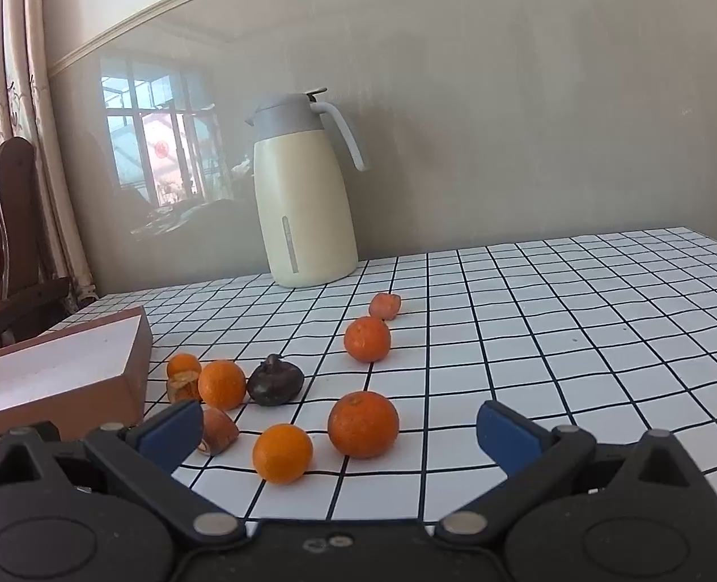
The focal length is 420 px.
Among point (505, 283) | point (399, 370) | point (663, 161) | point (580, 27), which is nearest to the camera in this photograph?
point (399, 370)

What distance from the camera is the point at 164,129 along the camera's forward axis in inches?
27.23

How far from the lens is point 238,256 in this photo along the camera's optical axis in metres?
0.743

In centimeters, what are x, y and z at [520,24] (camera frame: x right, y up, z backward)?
(26.2, 42.6, -54.1)

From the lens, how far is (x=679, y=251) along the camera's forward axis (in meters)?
0.461

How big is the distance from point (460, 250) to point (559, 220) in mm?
179

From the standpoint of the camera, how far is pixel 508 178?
626 mm

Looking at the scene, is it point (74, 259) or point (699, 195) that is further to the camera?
point (74, 259)

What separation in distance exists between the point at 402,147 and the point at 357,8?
0.249 meters

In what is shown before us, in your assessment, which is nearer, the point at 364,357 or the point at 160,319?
the point at 364,357

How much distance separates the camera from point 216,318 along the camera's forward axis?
0.531 m

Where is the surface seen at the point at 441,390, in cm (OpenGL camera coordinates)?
(6.0, -7.1, -29.4)

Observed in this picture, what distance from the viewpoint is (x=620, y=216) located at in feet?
1.991

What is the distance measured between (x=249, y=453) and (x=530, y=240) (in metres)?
0.562

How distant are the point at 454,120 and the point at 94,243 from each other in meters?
0.765

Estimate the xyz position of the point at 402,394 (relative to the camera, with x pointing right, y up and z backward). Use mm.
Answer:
(32, -74, -300)

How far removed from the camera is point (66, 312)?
771mm

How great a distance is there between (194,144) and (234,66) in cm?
15.9

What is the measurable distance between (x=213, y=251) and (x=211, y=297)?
6.05 inches

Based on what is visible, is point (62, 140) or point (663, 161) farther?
point (62, 140)

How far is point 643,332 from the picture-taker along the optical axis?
0.997 ft

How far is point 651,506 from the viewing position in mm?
50

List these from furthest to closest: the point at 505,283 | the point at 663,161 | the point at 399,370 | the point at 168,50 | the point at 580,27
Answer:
the point at 168,50 → the point at 663,161 → the point at 580,27 → the point at 505,283 → the point at 399,370
